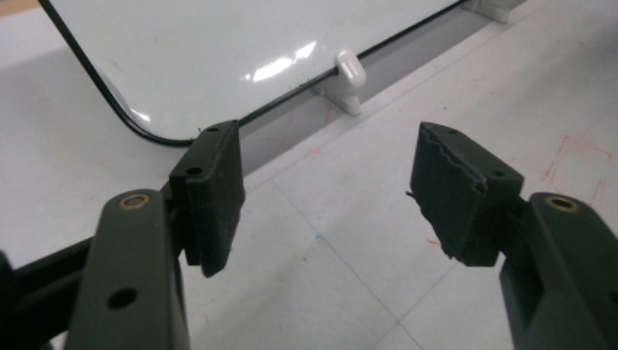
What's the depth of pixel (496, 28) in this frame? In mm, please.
roughly 255 mm

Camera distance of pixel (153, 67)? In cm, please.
roughly 13.9 cm

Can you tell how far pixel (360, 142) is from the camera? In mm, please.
roughly 186 mm

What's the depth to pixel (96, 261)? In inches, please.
roughly 2.2 in

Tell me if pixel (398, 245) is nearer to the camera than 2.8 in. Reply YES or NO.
NO

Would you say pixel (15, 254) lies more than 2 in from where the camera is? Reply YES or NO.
YES

